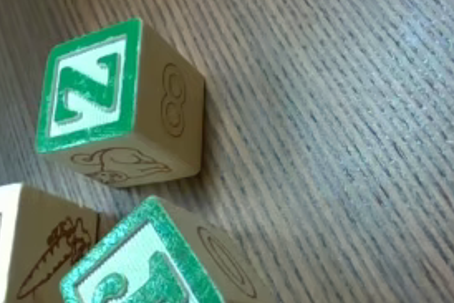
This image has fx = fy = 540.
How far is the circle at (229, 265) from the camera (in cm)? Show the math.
Real size ≈ 1.8 cm
Opposite edges: (200, 227), (253, 297)
Apparent size = √((253 − 200)² + (297 − 227)²) = 88 px
Distance from the camera = focal length × real size / apparent size = 540 × 1.8 / 88 = 11.0 cm
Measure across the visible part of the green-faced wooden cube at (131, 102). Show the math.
Real size ≈ 4.1 cm
Opposite edges: (42, 98), (202, 106)
Apparent size = √((202 − 42)² + (106 − 98)²) = 160 px
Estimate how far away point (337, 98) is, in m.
0.125
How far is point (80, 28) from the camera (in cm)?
18.4
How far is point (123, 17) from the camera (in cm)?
17.4
